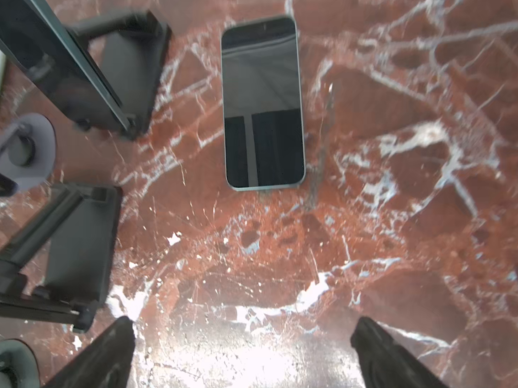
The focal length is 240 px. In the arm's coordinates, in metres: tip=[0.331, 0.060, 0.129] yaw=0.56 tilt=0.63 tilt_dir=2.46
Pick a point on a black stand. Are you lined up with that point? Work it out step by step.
Black stand: at (80, 217)
Spot straight below the gripper: (270, 270)
Gap right in the picture: about -0.195 m
Gap up in the picture: about 0.045 m
Picture right, in the arm's axes = (cos(yaw), sin(yaw)) = (cos(0.56), sin(0.56)) = (0.847, 0.531)
Picture up, in the arm's axes = (-sin(yaw), cos(yaw)) = (-0.531, 0.847)
Move = gap right * picture right + gap up * picture up = -0.195 * (0.847, 0.531) + 0.045 * (-0.531, 0.847) = (-0.189, -0.065) m
Goal = tip + move = (0.331, 0.060) + (-0.189, -0.065) = (0.142, -0.005) m
Length of the move = sqrt((-0.189)^2 + (-0.065)^2) = 0.200 m
Lined up (within 0.02 m)? 0.200 >= 0.02, so no
